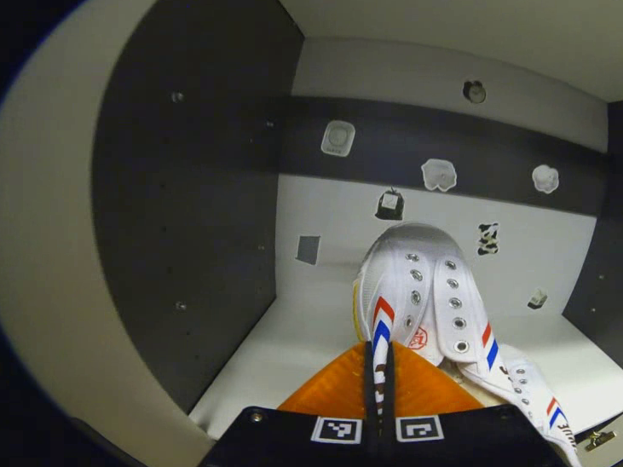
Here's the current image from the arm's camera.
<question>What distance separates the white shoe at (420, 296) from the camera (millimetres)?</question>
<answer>149</answer>
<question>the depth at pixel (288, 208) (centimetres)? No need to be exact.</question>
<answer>39</answer>
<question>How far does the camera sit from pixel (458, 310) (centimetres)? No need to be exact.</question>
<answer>14</answer>
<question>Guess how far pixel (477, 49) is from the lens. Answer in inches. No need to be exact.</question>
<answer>9</answer>
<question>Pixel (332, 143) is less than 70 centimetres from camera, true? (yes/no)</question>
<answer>Yes.</answer>
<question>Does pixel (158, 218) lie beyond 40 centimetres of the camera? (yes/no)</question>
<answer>No.</answer>
